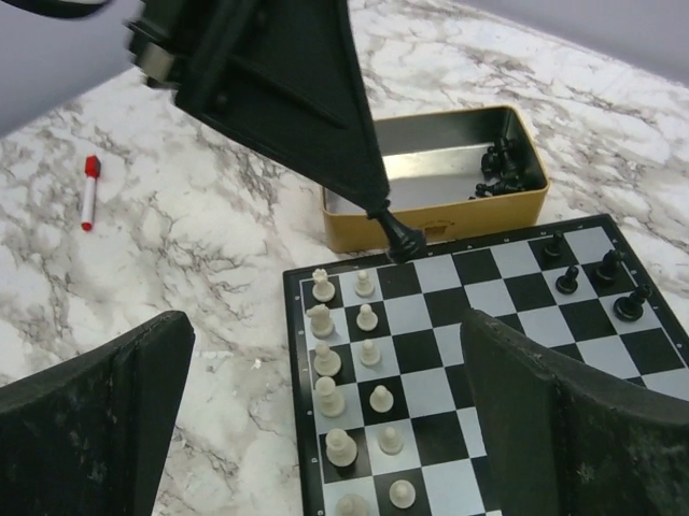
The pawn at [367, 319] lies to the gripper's right.
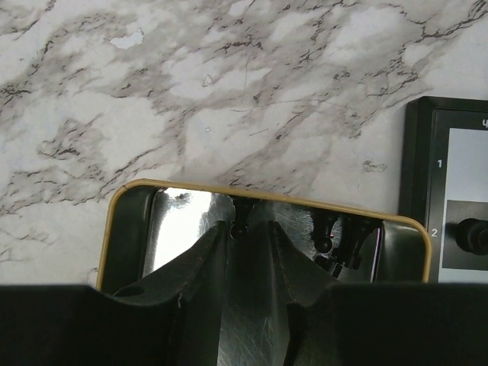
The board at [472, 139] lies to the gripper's right.
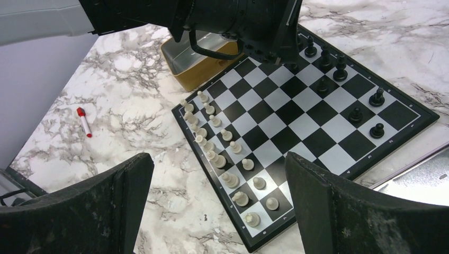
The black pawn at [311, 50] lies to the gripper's right.
